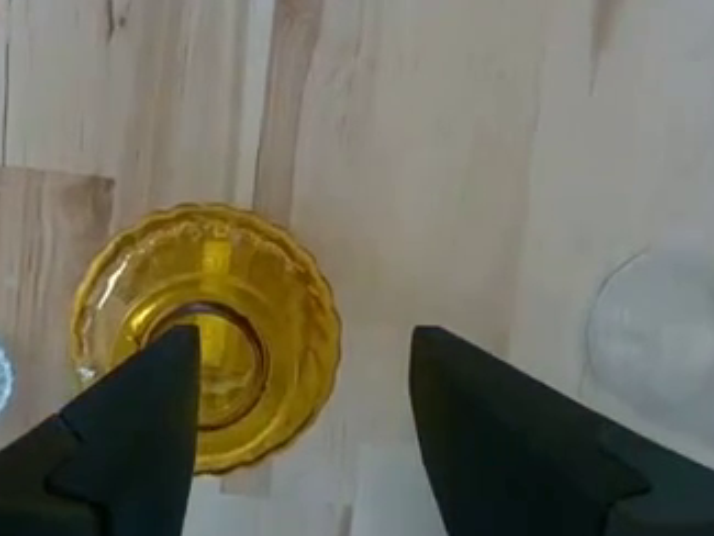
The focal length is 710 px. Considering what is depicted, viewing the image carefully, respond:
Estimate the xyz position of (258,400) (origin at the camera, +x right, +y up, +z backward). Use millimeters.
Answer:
(-19, -25, -137)

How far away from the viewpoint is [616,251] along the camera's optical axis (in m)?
0.246

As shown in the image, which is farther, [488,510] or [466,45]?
[466,45]

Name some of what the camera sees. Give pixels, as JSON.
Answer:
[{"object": "amber vase", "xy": [209, 337]}]

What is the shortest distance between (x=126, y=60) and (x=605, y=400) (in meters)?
0.190

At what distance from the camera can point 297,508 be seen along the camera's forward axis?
235mm

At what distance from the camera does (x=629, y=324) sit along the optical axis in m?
0.247

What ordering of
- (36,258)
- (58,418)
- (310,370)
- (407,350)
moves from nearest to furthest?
1. (58,418)
2. (310,370)
3. (36,258)
4. (407,350)

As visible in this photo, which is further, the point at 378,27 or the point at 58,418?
the point at 378,27

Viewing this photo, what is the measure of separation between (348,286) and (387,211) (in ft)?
0.089

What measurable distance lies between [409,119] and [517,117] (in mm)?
35

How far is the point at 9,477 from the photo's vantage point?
0.057 m

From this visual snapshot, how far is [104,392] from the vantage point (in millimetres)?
77

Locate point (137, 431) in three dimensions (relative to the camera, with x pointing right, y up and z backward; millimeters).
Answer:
(-22, -16, -68)

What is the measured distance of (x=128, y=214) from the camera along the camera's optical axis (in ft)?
0.711

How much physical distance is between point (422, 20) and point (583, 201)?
0.256 feet

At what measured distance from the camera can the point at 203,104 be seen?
0.218 m

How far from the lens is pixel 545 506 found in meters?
0.074
